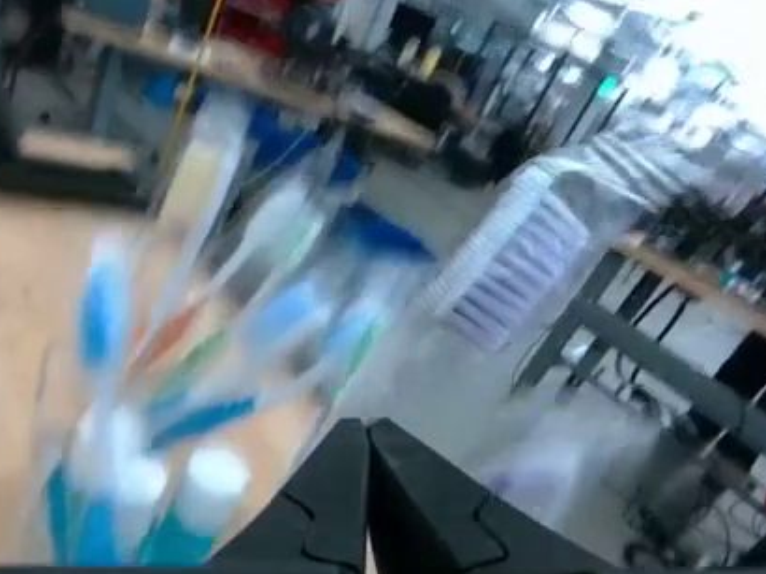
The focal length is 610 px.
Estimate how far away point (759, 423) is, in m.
2.04
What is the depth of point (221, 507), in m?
0.21
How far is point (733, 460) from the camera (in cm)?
225.9
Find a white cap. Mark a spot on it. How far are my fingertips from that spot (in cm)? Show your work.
Where the fingertips would meet: pixel (362, 439), depth ≈ 10.9 cm
White cap: pixel (215, 481), depth ≈ 20.5 cm
Ahead = object depth - fingertip depth = 20.5 - 10.9 = 9.6 cm
Right of the fingertips ≈ -4.1 cm
Down from the fingertips ≈ 3.1 cm
Total distance = sqrt(ahead^2 + right^2 + down^2) = sqrt(9.6^2 + (-4.1)^2 + 3.1^2) = 10.9 cm
